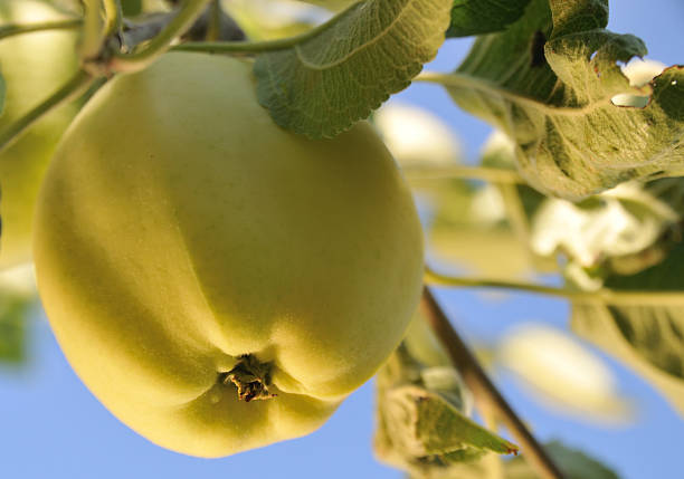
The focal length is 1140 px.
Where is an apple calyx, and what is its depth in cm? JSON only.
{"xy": [249, 379], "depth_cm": 22.7}
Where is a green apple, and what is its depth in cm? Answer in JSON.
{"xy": [222, 260], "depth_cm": 21.3}
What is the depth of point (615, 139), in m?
0.220
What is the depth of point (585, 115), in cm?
22.4
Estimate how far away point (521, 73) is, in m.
0.242
